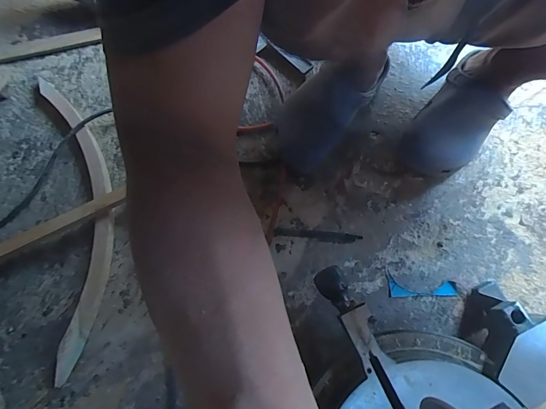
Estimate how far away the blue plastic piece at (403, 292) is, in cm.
51.2
